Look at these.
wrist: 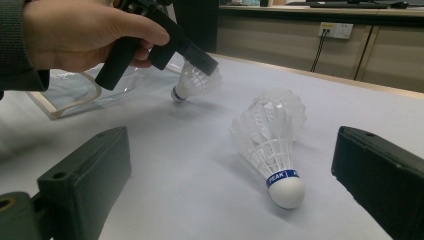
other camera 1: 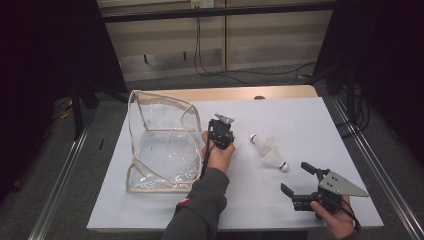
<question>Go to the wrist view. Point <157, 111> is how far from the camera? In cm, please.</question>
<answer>Approximately 30.7cm.</answer>
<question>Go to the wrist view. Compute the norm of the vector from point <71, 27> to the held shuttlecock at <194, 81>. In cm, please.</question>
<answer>Approximately 14.9cm.</answer>
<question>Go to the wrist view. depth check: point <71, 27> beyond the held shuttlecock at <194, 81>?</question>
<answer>No.</answer>
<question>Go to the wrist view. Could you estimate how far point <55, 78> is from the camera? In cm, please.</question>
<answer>Approximately 42.4cm.</answer>
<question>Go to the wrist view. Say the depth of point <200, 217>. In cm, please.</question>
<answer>Approximately 15.9cm.</answer>
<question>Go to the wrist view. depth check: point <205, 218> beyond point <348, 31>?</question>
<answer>No.</answer>
